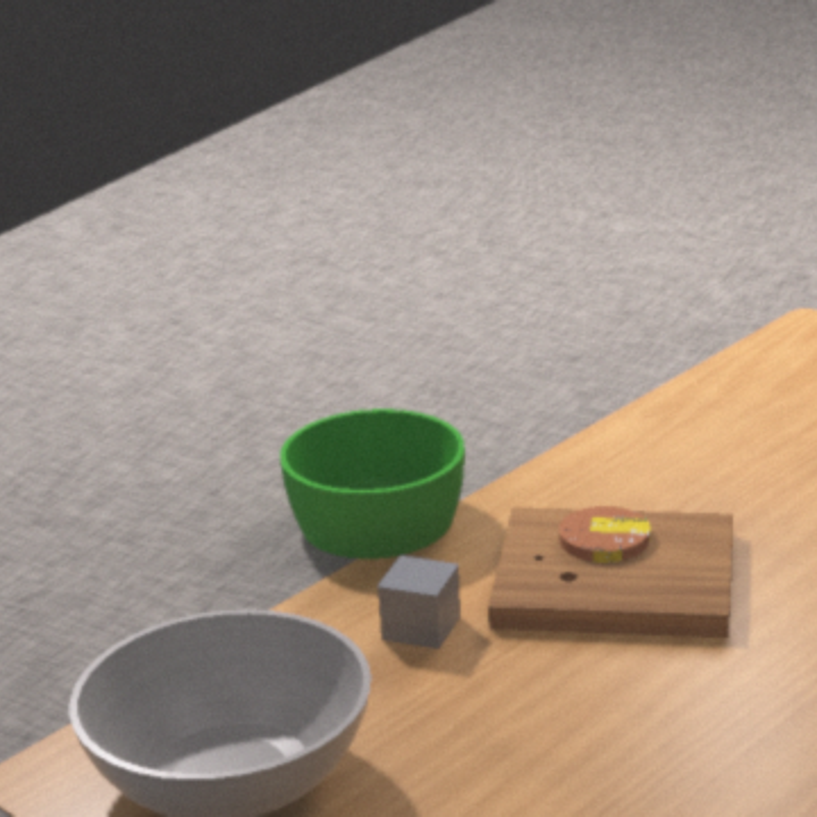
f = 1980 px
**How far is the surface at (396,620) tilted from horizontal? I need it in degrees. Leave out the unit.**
90

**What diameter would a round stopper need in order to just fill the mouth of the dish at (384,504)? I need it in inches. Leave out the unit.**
3.4

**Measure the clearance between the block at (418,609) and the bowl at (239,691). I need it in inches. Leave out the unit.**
2.3

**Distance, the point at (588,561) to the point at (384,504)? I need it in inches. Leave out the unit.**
4.0

